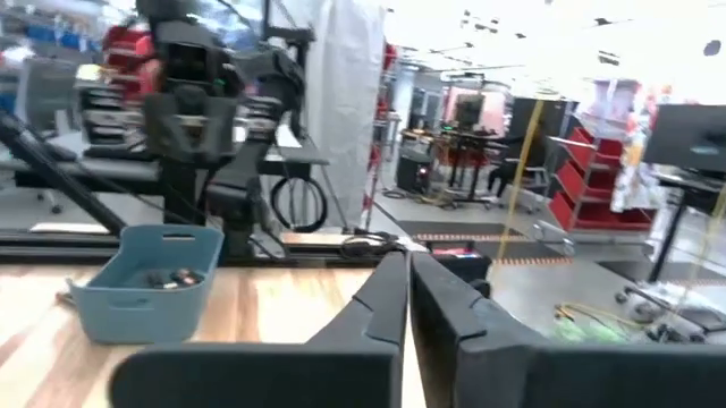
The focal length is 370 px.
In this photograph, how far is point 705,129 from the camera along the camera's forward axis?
235.5 cm

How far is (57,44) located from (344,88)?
3.556 metres

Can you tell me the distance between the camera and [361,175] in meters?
2.475

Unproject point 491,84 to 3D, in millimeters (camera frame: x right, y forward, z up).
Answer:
(1679, 4984, 1657)

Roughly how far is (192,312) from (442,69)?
17.036 feet

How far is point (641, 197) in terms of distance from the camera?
3.529 meters

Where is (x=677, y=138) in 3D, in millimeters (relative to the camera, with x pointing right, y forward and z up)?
(2142, 2512, 465)

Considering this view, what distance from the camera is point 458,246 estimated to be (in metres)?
2.286

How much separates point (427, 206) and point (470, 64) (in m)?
2.053

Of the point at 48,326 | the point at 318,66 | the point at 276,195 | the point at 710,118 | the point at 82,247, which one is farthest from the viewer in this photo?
the point at 710,118

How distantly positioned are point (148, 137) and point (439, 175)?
198.30 inches

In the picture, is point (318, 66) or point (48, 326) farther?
point (318, 66)

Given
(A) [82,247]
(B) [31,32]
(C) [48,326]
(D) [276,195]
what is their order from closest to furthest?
(C) [48,326], (A) [82,247], (D) [276,195], (B) [31,32]

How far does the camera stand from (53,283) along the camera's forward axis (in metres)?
0.514

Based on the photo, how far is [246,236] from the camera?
2.145ft

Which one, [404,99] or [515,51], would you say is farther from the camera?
[404,99]

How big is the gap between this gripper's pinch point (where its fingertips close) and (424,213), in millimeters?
4211

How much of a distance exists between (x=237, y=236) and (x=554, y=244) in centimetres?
401.8

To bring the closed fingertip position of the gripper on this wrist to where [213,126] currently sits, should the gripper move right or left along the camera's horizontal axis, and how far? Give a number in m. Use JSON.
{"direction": "left", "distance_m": 0.162}

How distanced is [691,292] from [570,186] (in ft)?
4.554

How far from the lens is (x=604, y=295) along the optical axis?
2934 mm

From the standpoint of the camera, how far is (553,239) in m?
3.922

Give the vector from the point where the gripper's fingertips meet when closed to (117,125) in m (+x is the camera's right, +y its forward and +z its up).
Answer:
(-0.256, 0.244, 0.097)

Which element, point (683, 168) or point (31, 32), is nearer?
point (683, 168)

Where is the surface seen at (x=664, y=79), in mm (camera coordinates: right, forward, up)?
(3031, 3718, 1294)

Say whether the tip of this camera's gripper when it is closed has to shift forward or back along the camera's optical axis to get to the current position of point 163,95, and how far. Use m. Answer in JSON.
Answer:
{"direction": "forward", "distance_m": 0.228}

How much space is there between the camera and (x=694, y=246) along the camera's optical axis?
3118 mm
